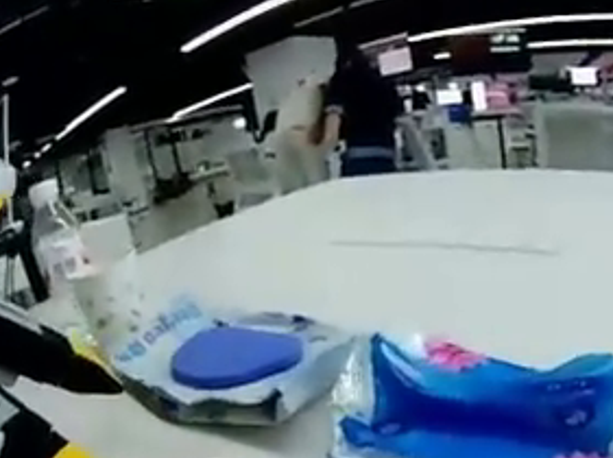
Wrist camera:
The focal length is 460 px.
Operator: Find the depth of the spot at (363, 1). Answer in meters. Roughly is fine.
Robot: 5.4
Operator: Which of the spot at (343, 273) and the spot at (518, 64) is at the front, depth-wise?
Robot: spot at (343, 273)
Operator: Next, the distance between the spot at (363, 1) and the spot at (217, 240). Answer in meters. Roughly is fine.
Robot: 5.5
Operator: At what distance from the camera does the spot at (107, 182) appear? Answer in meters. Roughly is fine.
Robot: 5.5
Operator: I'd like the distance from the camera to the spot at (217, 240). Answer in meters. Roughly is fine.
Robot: 0.8
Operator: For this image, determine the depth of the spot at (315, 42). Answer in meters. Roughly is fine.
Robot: 5.8
